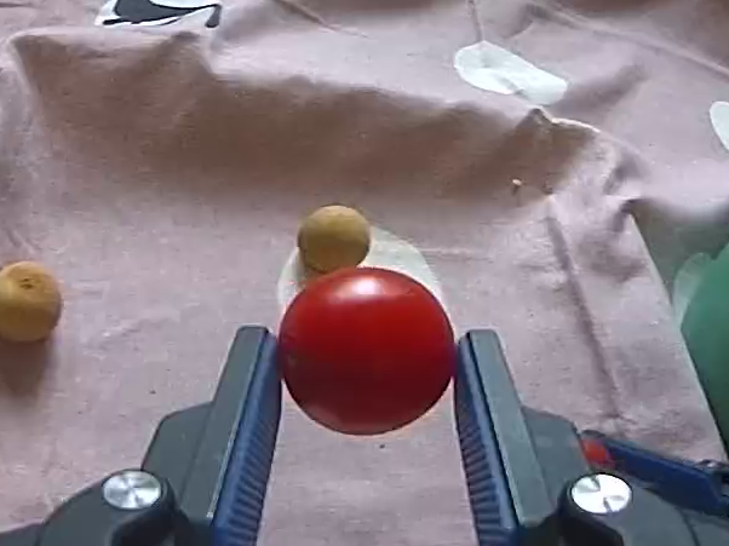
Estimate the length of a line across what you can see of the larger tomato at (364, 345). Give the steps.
True span ≈ 2.7 cm
Edges: (340, 271), (393, 431)
Span in pixels = √((393 − 340)² + (431 − 271)²) = 169 px
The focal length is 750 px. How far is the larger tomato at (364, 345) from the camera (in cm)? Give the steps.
Distance = focal length × true span / span in pixels = 750 × 2.7 / 169 = 12.0 cm
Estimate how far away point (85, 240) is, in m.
0.259
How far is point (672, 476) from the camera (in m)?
0.191
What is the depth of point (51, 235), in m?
0.254
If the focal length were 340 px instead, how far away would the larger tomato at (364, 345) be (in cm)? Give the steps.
Distance = focal length × true span / span in pixels = 340 × 2.7 / 169 = 5.4 cm
